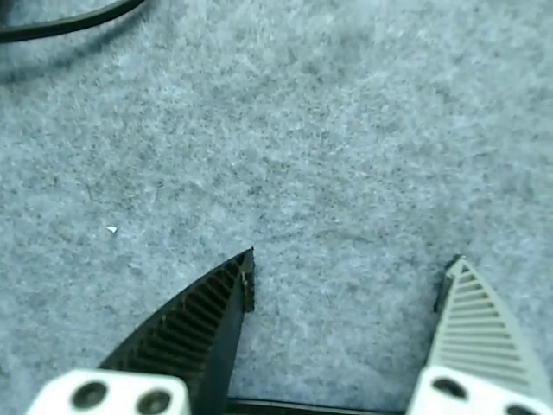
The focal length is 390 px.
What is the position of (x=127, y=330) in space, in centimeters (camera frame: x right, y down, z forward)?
(-4.9, 4.1, 13.0)

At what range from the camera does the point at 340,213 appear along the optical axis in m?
0.118

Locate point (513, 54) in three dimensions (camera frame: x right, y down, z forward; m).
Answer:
(0.066, -0.043, 0.109)

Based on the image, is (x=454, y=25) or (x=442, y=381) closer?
(x=442, y=381)

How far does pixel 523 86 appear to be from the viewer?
10.9cm

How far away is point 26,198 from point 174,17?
7.6 centimetres

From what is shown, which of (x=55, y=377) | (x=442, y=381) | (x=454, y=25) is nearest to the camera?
(x=442, y=381)

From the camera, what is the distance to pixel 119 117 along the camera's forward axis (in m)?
0.124

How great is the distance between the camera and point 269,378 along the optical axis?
0.125 m

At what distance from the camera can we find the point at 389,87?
113mm

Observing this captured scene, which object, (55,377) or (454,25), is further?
(55,377)

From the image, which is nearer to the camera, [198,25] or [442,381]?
[442,381]

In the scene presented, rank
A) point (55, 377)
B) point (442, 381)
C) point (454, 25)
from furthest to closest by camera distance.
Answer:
point (55, 377) → point (454, 25) → point (442, 381)

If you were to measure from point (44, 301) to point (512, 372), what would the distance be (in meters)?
0.138

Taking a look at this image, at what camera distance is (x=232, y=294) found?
106 millimetres

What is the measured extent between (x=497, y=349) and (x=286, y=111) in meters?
0.081

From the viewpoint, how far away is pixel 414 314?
0.118 metres

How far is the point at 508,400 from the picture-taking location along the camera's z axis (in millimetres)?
70

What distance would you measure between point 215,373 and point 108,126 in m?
0.082

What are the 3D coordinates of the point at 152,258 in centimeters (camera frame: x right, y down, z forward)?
(-4.0, 1.6, 12.6)

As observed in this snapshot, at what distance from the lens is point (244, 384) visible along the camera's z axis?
126mm

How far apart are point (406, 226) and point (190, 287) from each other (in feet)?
0.213

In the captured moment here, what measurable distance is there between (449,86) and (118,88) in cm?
9.9
